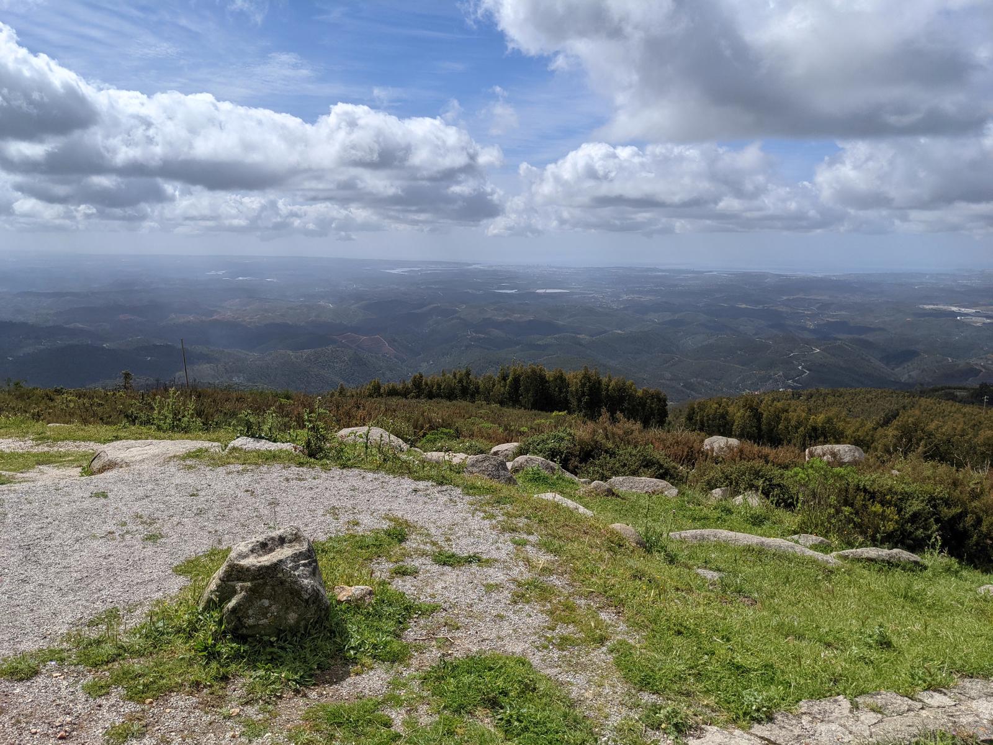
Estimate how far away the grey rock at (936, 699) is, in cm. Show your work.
Edge pixels: (916, 695), (956, 704)
True size ≈ 35.4 cm
Size in the image = √((956 - 916)² + (704 - 695)²) = 41 px
Focal length ≈ 550 px
Distance = focal length · true size / size in the image = 550 · 35.4 / 41 = 474.9 cm
